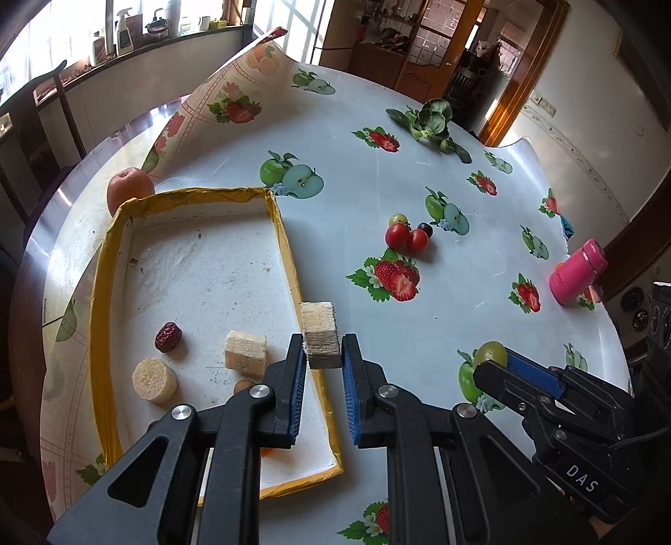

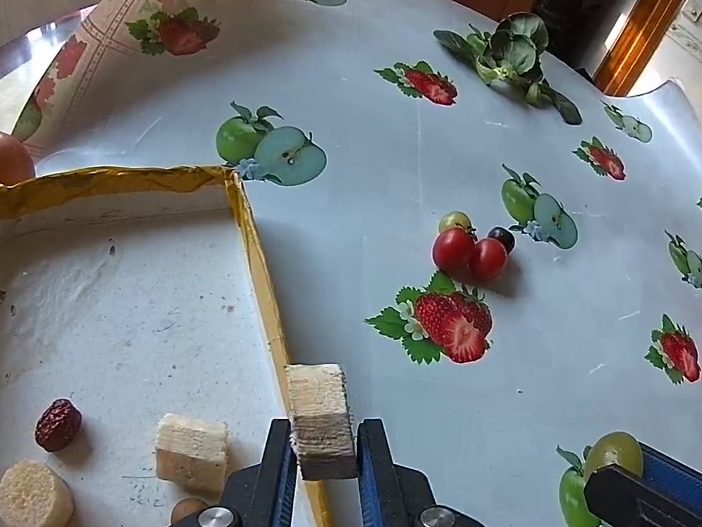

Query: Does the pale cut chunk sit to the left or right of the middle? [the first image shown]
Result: left
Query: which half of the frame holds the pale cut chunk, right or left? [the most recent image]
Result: left
